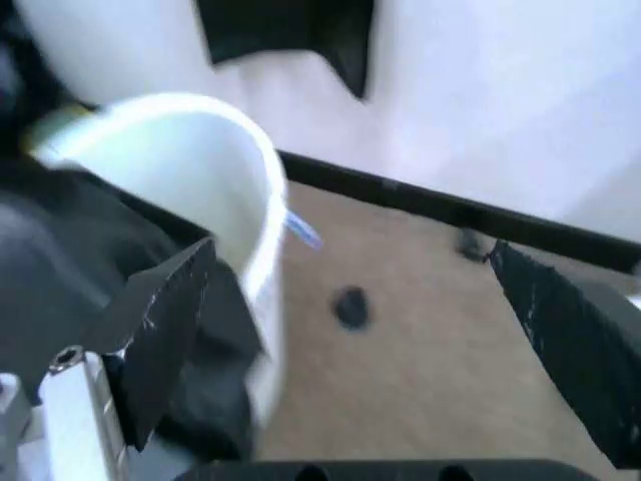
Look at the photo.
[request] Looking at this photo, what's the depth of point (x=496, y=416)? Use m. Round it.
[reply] about 0.43 m
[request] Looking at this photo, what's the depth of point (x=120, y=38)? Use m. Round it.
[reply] about 0.59 m
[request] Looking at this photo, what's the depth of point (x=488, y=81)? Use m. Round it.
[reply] about 0.42 m
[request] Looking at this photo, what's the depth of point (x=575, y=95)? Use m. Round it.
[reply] about 0.40 m
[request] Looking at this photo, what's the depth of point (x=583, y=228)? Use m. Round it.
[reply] about 0.49 m
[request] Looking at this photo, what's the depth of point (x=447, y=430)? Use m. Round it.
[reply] about 0.43 m
